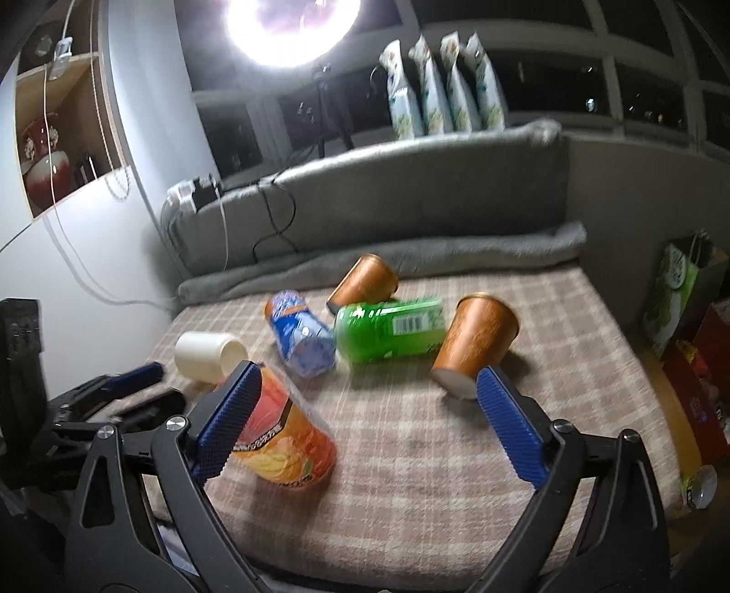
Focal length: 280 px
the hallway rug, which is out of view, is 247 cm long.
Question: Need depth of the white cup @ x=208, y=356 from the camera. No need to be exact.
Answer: About 30 cm.

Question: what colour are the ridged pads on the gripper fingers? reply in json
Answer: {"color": "blue"}

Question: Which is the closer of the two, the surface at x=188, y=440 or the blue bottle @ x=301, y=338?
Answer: The surface at x=188, y=440.

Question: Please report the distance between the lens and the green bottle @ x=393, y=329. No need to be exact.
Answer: About 28 cm.

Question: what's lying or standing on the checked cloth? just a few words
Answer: cups, bottles and an orange-red package

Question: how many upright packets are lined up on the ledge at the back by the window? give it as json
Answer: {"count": 4}

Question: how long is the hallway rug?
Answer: the hallway rug is 247 cm long.

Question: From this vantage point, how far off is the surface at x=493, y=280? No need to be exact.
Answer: About 37 cm.

